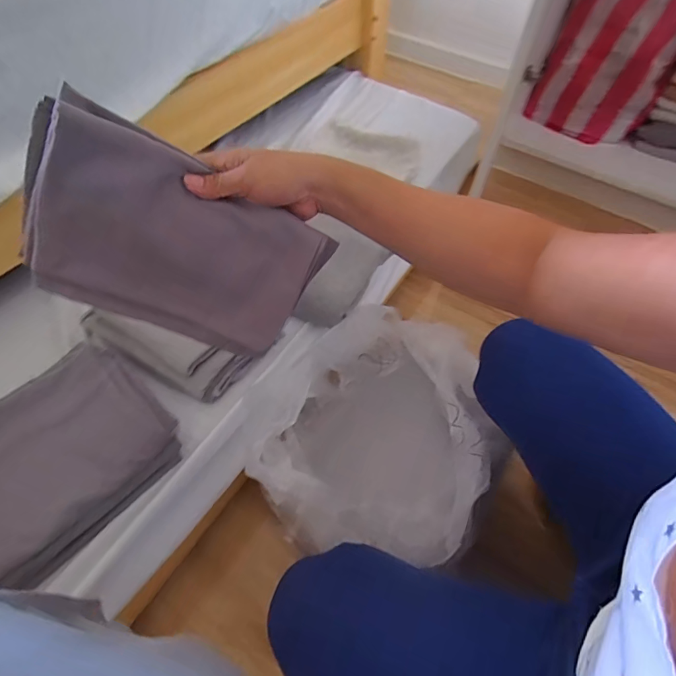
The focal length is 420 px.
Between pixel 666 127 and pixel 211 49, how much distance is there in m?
1.077

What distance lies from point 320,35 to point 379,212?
0.765 metres

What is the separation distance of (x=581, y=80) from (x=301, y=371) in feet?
3.507

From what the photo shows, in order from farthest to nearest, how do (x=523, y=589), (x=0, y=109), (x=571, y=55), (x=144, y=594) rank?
(x=571, y=55), (x=523, y=589), (x=0, y=109), (x=144, y=594)

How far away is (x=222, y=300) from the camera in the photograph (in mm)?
401

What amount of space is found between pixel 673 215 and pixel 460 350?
2.700ft

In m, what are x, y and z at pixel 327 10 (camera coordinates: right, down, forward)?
(-0.023, -0.672, 0.850)

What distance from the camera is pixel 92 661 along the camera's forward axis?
230 millimetres

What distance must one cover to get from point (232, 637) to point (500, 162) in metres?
1.263

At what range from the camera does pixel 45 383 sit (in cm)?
52.0

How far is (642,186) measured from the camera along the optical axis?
106.9 cm

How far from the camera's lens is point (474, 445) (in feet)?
1.767

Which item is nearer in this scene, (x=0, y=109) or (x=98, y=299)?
(x=98, y=299)

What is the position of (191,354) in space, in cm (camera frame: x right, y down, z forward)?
(-19.2, 2.2, 54.4)

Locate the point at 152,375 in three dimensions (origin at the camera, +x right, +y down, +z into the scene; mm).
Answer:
(-256, 52, 576)

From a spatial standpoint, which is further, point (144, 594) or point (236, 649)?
point (236, 649)

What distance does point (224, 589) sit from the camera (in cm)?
64.0

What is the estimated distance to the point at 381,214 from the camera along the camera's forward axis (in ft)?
1.214

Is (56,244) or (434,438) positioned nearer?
(56,244)

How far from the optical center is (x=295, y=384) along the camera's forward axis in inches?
20.68

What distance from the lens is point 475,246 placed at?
36.0 centimetres

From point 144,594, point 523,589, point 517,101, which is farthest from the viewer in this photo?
point 517,101

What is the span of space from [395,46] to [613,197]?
39.25 inches
